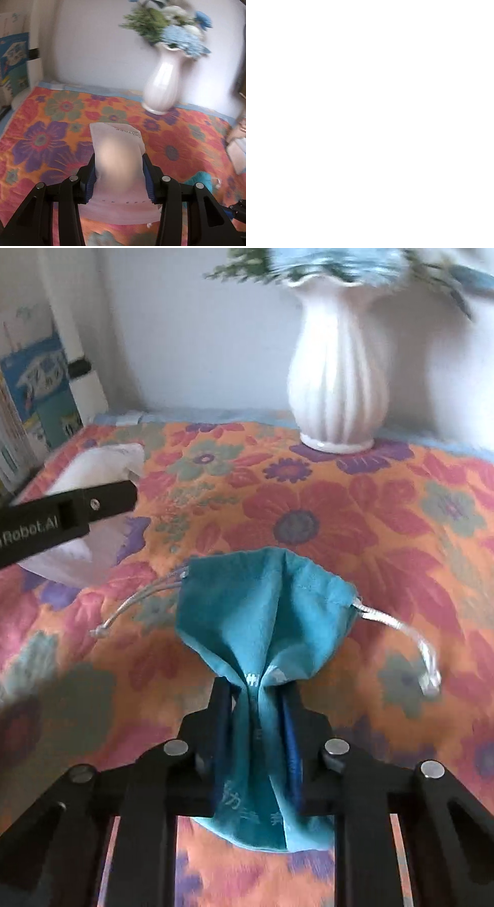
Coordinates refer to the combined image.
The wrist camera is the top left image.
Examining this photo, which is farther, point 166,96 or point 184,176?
point 166,96

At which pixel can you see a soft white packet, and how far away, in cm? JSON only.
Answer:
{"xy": [118, 155], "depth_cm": 10.4}

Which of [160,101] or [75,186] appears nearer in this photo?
[75,186]

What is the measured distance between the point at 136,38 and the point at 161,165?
1.082 feet

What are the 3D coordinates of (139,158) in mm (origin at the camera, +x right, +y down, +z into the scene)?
(16, 33, 106)

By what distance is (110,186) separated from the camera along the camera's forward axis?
0.285 ft

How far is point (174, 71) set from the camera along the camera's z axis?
217mm

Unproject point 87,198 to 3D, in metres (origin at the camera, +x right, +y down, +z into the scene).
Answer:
(-0.023, 0.049, 0.061)

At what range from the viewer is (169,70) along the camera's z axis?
0.218 metres

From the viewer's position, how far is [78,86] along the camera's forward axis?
1.068 ft

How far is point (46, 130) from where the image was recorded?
0.180 metres

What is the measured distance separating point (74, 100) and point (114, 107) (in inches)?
3.89

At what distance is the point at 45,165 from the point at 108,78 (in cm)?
30.6

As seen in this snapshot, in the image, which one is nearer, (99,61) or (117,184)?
(117,184)

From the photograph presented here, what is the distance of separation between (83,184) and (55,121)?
178mm

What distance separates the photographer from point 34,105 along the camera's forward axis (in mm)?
204

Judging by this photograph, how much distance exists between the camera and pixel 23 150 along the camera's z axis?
13.6cm

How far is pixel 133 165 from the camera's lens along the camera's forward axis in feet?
0.329
